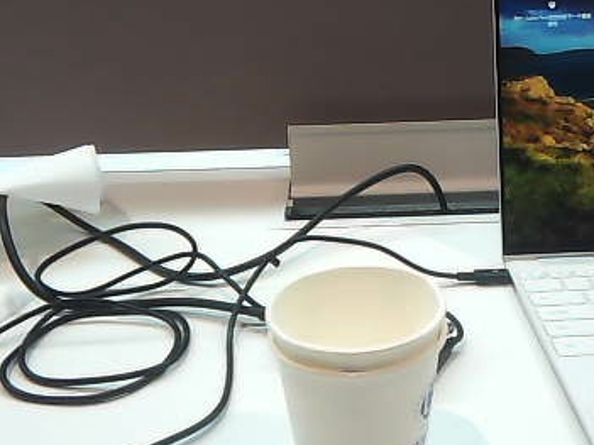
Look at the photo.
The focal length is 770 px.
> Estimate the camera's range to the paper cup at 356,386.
28.6 centimetres.
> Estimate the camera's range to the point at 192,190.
71.7 centimetres.
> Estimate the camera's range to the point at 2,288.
54.0 centimetres.
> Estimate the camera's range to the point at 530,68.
53.0 centimetres.
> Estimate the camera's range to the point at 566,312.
45.9 centimetres.
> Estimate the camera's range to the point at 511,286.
50.9 centimetres.
